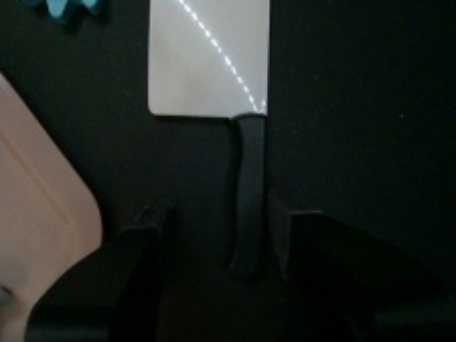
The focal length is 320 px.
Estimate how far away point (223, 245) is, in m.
0.159
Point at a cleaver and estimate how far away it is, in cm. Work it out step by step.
Position in the image: (209, 33)
Endpoints: (149, 93), (267, 96)
Size in pixels = √((267 − 149)² + (96 − 93)²) = 118 px
True size ≈ 5.8 cm
Distance = focal length × true size / size in pixels = 320 × 5.8 / 118 = 15.7 cm
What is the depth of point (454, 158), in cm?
15.8
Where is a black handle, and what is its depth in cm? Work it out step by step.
Position in the image: (250, 130)
Endpoints: (236, 195), (264, 196)
Size in pixels = √((264 − 236)² + (196 − 195)²) = 28 px
True size ≈ 1.4 cm
Distance = focal length × true size / size in pixels = 320 × 1.4 / 28 = 16.0 cm
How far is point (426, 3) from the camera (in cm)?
15.7
